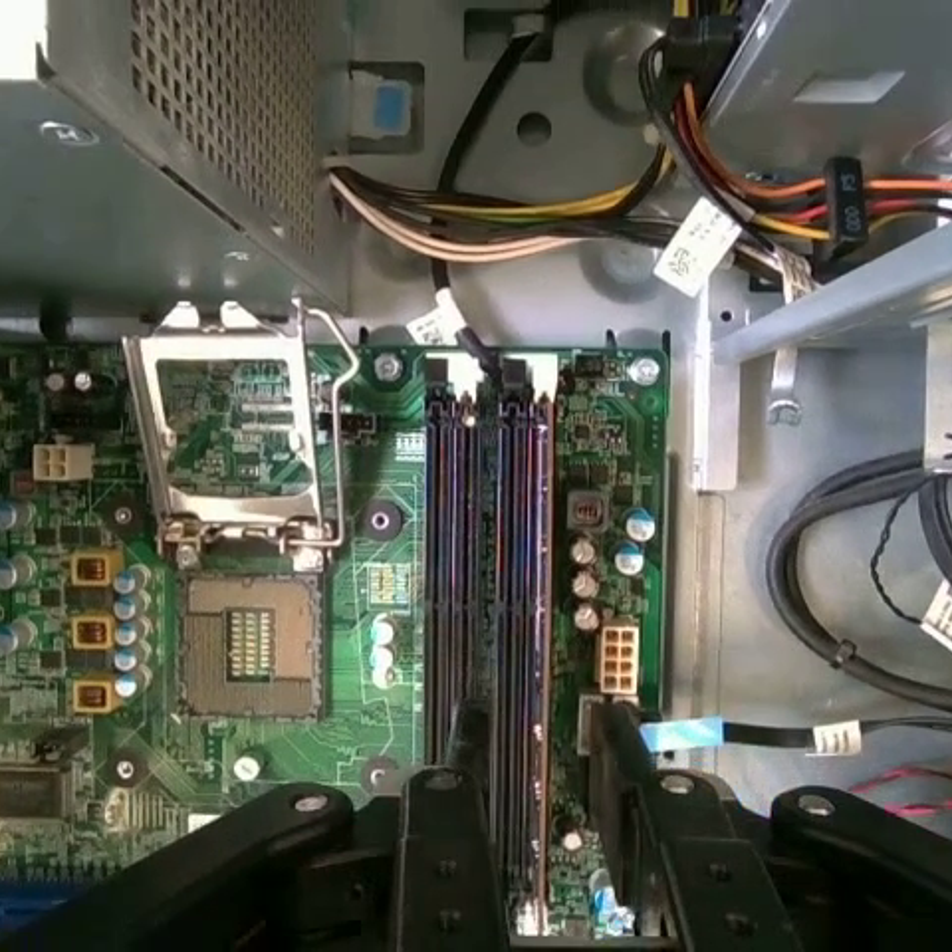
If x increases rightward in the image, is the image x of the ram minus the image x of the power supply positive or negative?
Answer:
positive
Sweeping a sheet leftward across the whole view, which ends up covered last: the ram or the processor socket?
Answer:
the processor socket
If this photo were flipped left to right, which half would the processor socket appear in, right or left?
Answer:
right
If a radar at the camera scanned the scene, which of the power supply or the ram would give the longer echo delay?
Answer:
the ram
